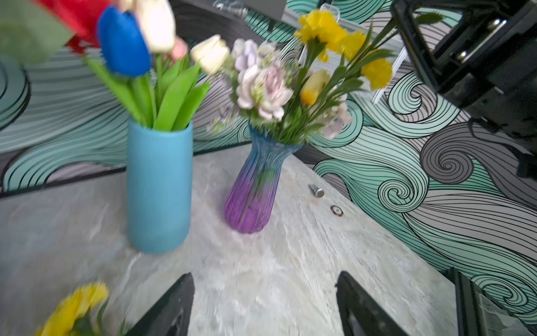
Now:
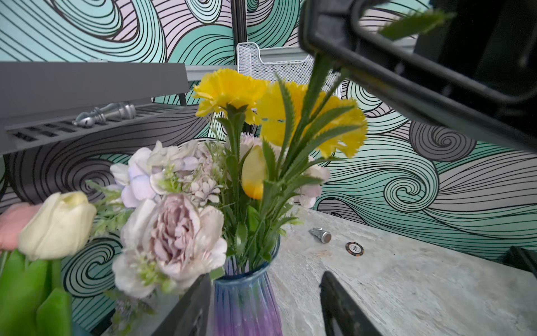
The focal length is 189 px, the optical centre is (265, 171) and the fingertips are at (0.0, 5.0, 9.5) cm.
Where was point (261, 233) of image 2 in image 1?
[297, 128]
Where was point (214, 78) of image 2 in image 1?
[319, 14]
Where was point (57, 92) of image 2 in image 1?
out of view
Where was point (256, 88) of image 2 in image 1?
[339, 32]
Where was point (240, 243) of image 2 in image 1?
[285, 125]
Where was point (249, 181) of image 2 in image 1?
[308, 89]
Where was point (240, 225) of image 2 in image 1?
[289, 115]
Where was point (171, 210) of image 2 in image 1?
[272, 73]
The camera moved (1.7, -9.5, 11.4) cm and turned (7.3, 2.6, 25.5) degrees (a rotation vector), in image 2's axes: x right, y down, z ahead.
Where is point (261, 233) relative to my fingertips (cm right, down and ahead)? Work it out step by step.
Same point in image 1: (297, 128)
Lens distortion: small, but non-square pixels can throw off triangulation
Depth by eye ~ 17.7 cm
Right of the camera ~ -0.3 cm
Down from the camera ~ 5.4 cm
From the fingertips = (right, down, depth) - fingertips = (-0.3, 5.4, 17.7) - (0.0, 5.0, 9.5) = (-0.3, 0.4, 8.2) cm
Between the fingers? no
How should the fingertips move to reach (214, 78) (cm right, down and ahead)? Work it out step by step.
Same point in image 1: (319, 14)
Lens distortion: small, but non-square pixels can throw off triangulation
Depth by eye ~ 15.0 cm
Right of the camera ~ -4.0 cm
Down from the camera ~ -6.9 cm
From the fingertips = (right, down, depth) - fingertips = (-4.0, -6.9, 15.0) - (0.0, 5.0, 9.5) = (-4.0, -11.9, 5.5) cm
Between the fingers? no
